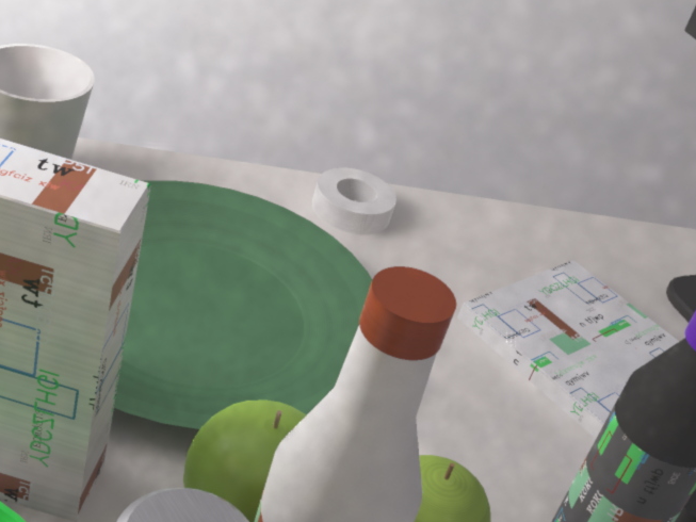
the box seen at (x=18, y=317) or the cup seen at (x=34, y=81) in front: box
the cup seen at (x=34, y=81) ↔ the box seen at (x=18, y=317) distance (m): 0.333
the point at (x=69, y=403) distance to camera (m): 0.496
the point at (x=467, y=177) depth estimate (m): 1.083
